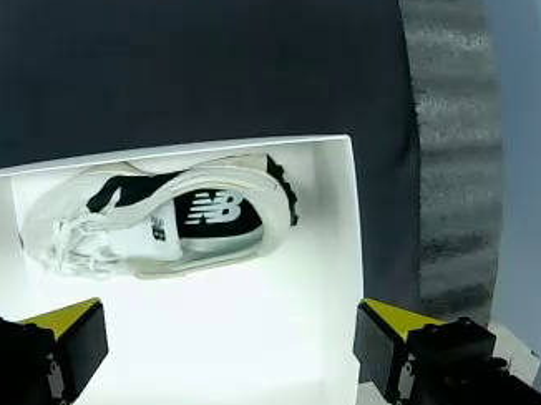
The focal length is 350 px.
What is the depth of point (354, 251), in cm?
21.6
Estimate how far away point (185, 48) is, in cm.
35.0
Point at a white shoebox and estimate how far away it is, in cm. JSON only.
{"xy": [226, 372], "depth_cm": 37.9}
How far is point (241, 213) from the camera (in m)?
0.315
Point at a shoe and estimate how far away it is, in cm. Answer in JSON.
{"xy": [120, 218], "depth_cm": 29.1}
